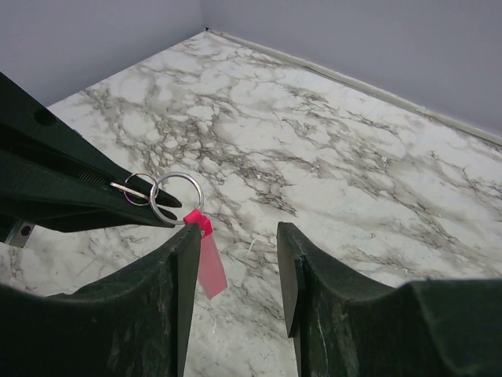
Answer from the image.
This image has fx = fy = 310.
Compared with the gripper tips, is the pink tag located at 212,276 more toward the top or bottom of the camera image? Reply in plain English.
The pink tag located at 212,276 is nearer the bottom of the camera image than the gripper tips.
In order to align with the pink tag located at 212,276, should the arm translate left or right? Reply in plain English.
To bring the tool in line with the pink tag located at 212,276, nudge it left.
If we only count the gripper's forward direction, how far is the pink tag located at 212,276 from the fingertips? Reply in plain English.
Along the gripper's pointing direction, the pink tag located at 212,276 lies ahead of the fingertips by 0.9 cm.
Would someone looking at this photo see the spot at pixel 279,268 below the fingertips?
Yes.
